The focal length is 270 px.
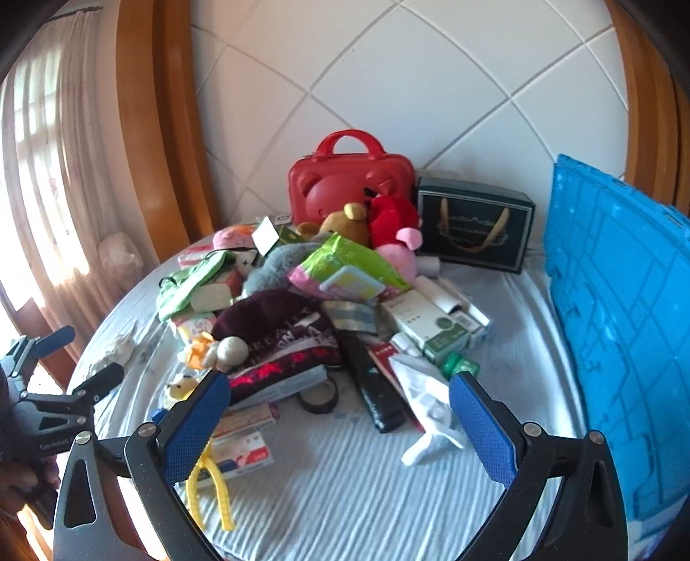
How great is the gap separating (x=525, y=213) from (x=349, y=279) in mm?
423

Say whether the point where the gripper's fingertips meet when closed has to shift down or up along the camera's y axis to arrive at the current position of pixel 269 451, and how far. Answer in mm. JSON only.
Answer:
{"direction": "down", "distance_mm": 148}

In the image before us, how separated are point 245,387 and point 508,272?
0.597m

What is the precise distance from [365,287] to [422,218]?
263 millimetres

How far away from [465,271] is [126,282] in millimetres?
1657

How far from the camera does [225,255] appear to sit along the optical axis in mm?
463

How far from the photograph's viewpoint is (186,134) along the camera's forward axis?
2.330ft

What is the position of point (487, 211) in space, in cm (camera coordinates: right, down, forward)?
(31.7, -17.9, 48.7)

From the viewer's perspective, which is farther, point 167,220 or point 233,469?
point 167,220

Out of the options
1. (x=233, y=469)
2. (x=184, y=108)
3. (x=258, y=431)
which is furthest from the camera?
(x=184, y=108)

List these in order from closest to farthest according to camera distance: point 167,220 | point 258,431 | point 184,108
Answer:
point 258,431
point 184,108
point 167,220

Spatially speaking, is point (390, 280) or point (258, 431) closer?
point (258, 431)

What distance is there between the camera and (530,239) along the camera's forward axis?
0.642 meters

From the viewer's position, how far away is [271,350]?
0.359 meters

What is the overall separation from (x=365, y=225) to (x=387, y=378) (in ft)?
1.009

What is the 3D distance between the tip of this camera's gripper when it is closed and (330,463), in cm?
21.6

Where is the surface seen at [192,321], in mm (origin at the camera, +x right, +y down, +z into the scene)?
(-264, 47, 426)

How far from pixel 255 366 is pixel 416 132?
0.719 m

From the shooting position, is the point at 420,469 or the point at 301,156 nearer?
the point at 420,469

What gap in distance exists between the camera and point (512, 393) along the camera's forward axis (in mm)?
308

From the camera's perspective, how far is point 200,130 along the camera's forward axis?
0.747 metres

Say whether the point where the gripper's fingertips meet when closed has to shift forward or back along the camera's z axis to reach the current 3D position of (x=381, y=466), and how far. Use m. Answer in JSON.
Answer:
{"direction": "forward", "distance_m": 0.133}

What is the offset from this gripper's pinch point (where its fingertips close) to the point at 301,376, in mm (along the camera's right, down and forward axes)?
(-50, 67, 198)

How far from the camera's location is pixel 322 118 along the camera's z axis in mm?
688

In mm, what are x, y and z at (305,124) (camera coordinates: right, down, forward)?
(-106, -536, 714)

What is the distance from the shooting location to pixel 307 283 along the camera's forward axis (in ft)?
1.243

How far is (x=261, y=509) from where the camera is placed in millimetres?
221
